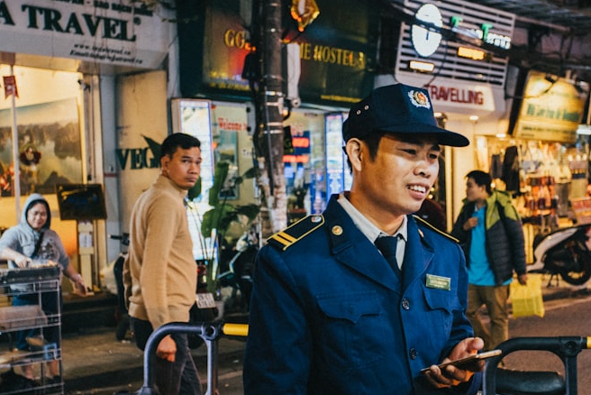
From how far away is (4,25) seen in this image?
1080 cm

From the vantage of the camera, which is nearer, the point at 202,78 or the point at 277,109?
the point at 277,109

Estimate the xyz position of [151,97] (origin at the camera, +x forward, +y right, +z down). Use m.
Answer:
(12.89, -2.15, -1.49)

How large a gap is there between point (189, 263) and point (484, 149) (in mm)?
14311

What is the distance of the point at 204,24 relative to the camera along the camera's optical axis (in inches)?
506

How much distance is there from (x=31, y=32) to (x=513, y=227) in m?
6.53

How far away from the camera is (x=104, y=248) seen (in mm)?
12983

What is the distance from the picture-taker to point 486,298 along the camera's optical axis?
30.1 feet

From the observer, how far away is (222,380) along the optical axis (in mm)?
9004

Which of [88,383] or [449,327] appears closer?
[449,327]

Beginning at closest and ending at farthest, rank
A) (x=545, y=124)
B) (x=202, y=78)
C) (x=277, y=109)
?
1. (x=277, y=109)
2. (x=202, y=78)
3. (x=545, y=124)

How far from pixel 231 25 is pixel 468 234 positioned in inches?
228

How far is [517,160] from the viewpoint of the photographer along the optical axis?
18444 mm

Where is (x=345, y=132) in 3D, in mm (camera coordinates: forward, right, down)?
(2806, 165, -215)

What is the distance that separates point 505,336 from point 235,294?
5058 mm

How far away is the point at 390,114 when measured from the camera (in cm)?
265

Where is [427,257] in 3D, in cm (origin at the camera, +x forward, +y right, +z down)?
(273, 43, 19)

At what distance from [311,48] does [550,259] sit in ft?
18.8

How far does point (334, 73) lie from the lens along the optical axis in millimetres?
15292

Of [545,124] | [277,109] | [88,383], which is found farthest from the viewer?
[545,124]

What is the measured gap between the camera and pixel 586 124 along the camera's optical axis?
20393 mm

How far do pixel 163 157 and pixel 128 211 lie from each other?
8.03m
